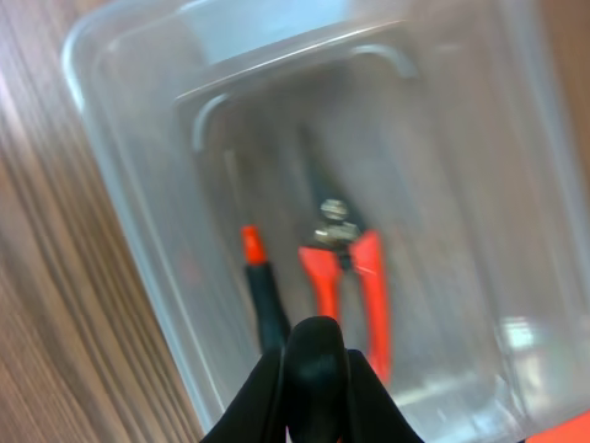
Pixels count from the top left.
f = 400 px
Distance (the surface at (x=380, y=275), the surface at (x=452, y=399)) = 11 centimeters.
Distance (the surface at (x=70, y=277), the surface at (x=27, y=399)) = 9 centimeters.
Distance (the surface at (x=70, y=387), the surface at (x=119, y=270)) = 9 centimeters.
